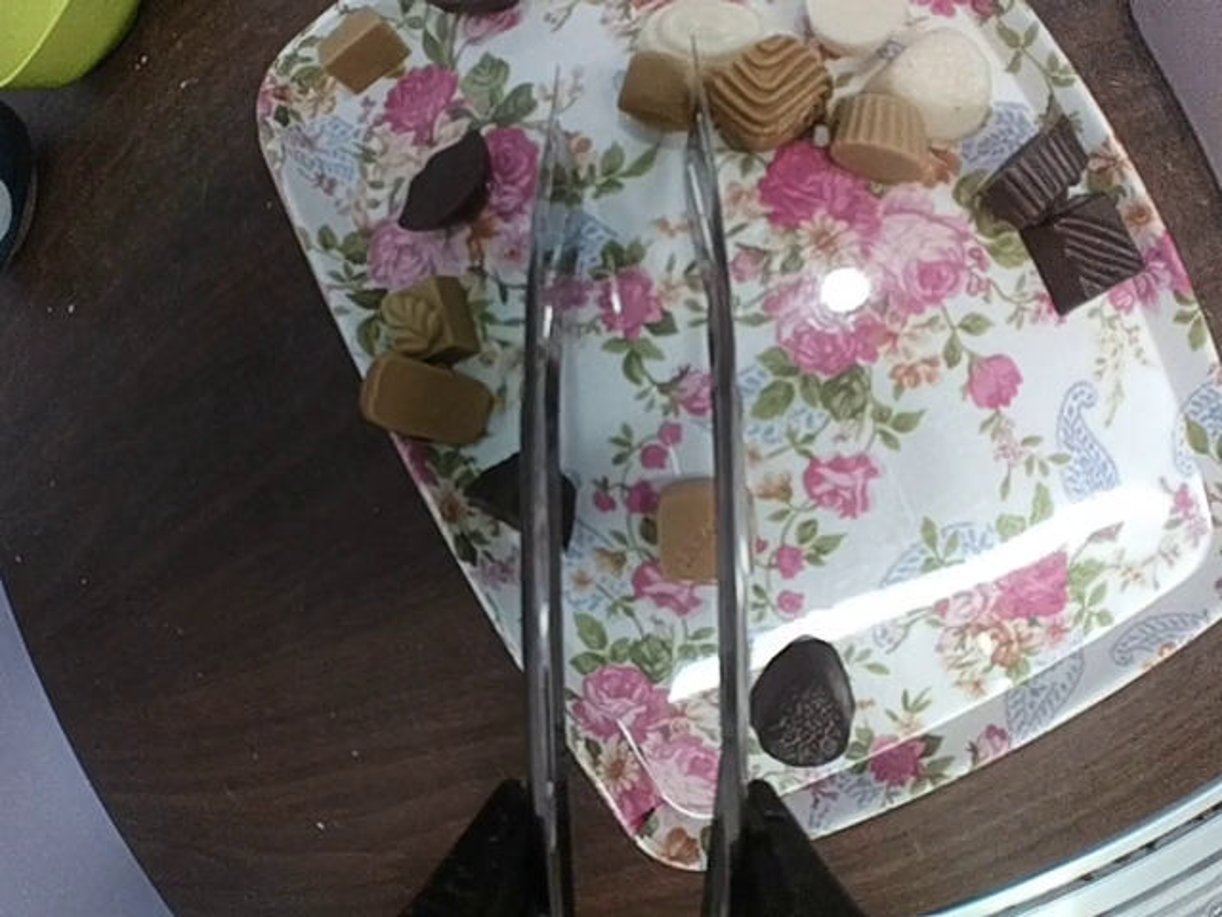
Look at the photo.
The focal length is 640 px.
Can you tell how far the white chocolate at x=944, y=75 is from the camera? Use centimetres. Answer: That's 12.6 centimetres.
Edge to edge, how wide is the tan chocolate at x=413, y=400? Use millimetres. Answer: 19 millimetres wide.
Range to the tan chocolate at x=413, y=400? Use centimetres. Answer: I'd say 15.5 centimetres.
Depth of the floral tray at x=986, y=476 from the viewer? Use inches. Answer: Close to 6.0 inches.
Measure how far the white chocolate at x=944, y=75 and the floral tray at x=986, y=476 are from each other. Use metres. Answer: Around 0.105 metres, point to point.
